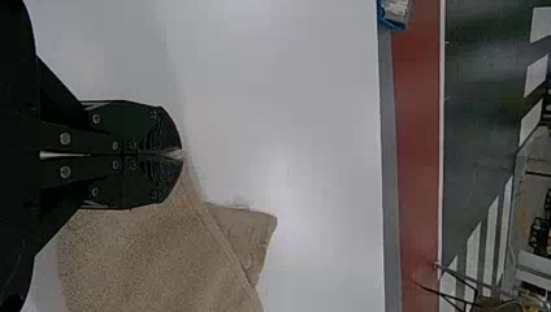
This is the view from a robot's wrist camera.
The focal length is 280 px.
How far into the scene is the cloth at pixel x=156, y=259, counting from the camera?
0.256m
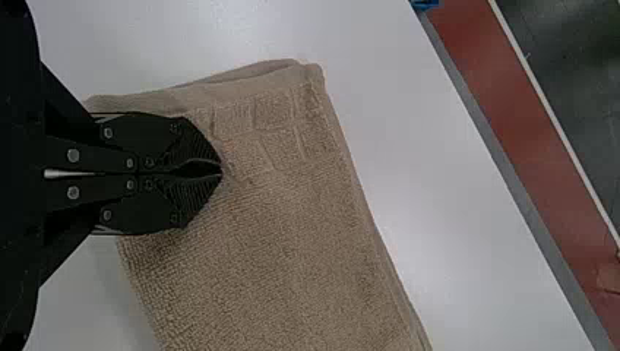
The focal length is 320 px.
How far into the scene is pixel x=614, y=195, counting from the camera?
2.432m
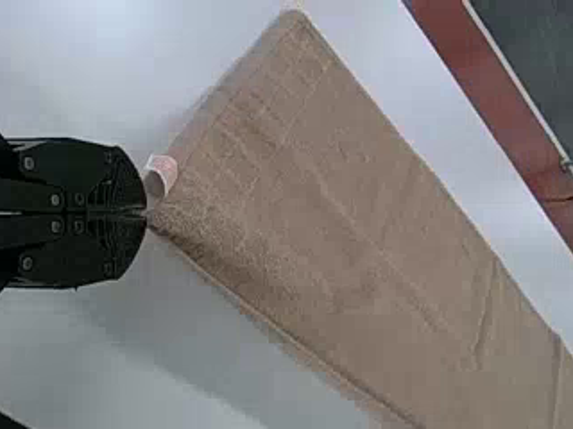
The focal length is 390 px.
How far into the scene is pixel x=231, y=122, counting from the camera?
0.325m
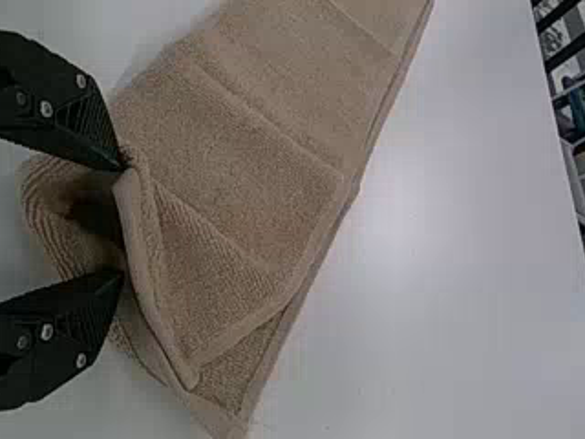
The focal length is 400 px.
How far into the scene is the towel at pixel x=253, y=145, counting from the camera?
0.274m
